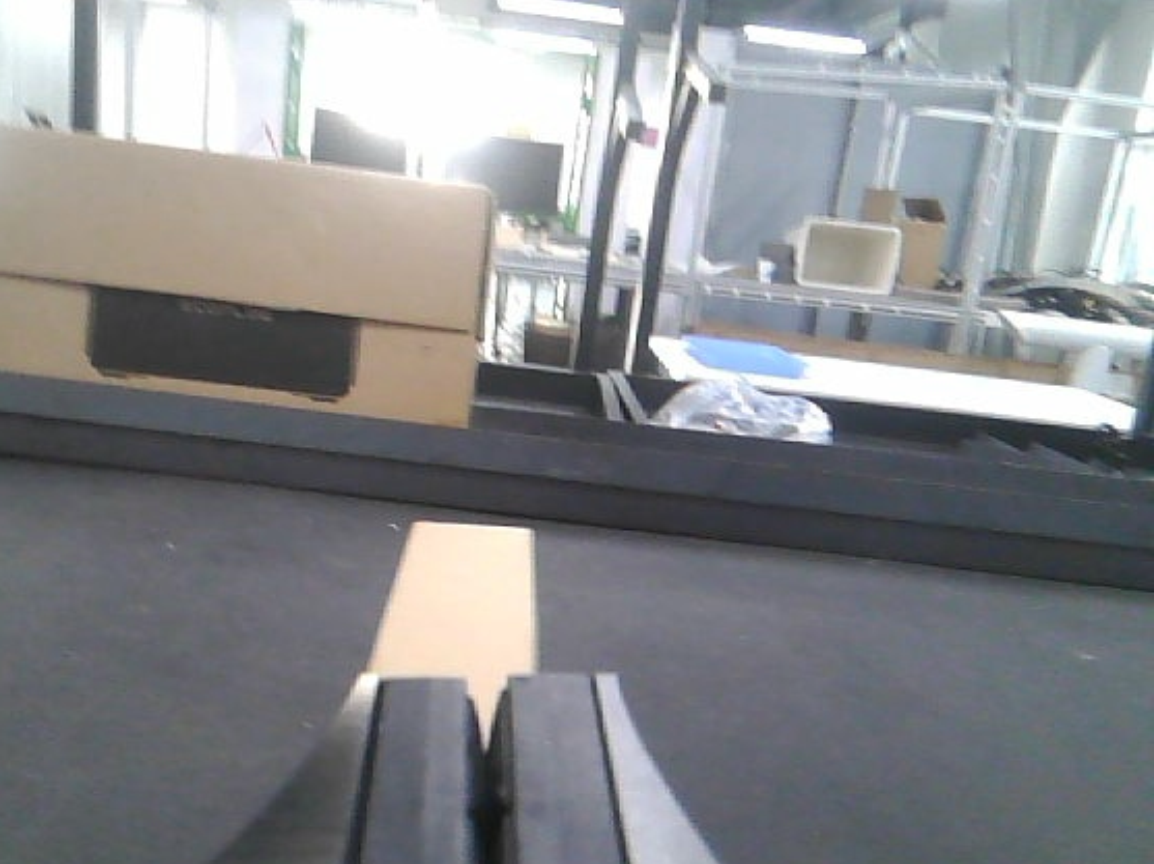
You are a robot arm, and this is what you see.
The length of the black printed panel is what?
9.7 inches
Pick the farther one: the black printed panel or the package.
The black printed panel
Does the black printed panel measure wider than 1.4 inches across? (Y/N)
Y
